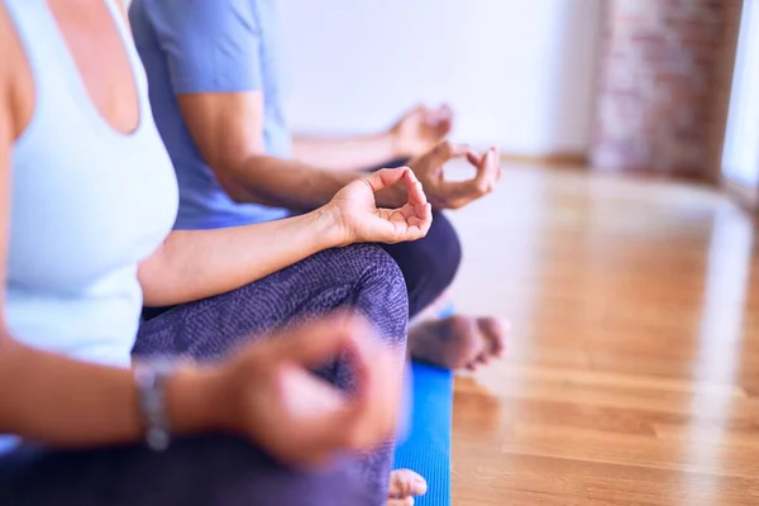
Check: the wristwatch nearer than 140 centimetres to camera?
A) No
B) Yes
=> B) Yes
Give me the range from the camera to the spot at pixel (153,426).
A) 141.9 centimetres
B) 86.0 centimetres
=> B) 86.0 centimetres
If I'm looking through this camera, how far away is the spot at pixel (218,320)?
A) 309.5 centimetres
B) 184.3 centimetres
C) 109.7 centimetres
D) 65.3 centimetres
=> C) 109.7 centimetres
